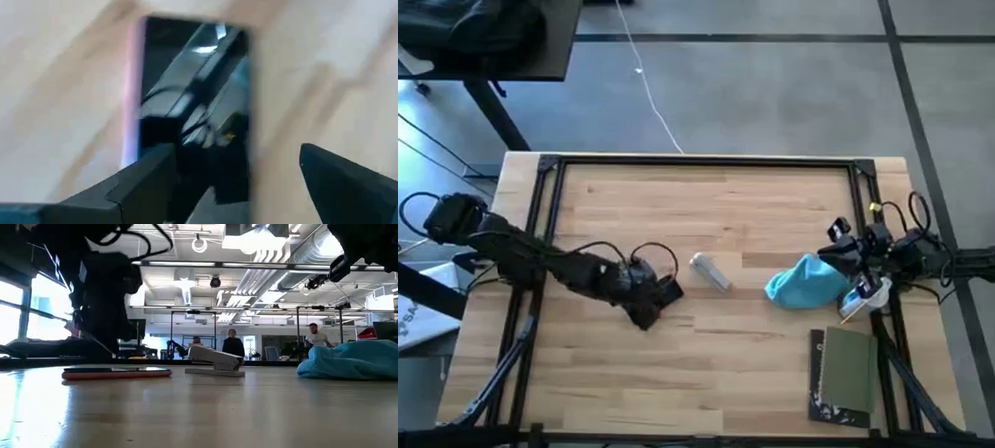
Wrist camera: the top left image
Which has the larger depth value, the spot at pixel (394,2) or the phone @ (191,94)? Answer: spot at pixel (394,2)
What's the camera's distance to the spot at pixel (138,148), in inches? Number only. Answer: 5.2
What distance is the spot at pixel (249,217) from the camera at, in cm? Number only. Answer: 14.0
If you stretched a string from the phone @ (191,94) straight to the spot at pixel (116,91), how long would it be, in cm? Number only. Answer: 4.2
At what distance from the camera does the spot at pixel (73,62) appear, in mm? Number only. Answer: 133
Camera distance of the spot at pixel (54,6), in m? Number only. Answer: 0.135
